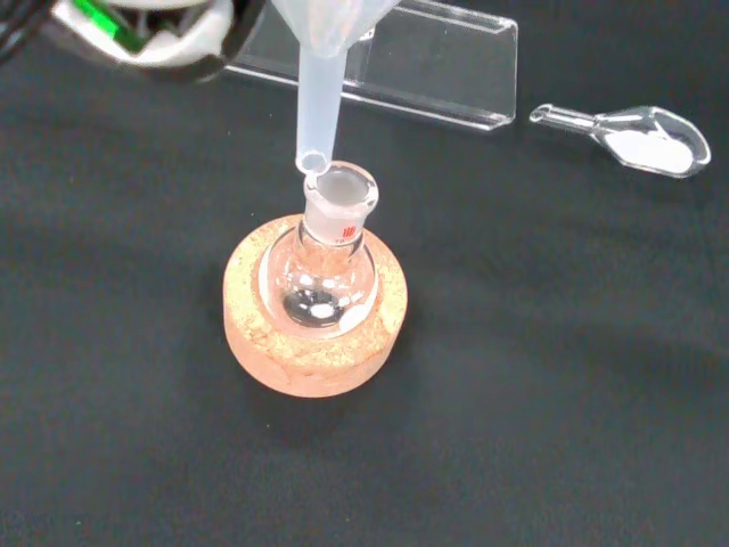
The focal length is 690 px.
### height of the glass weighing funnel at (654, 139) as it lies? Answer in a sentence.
I'd say 24 mm.

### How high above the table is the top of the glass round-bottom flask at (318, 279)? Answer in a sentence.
It reaches 89 mm.

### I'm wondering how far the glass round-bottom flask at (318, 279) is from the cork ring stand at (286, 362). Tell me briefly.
approx 35 mm

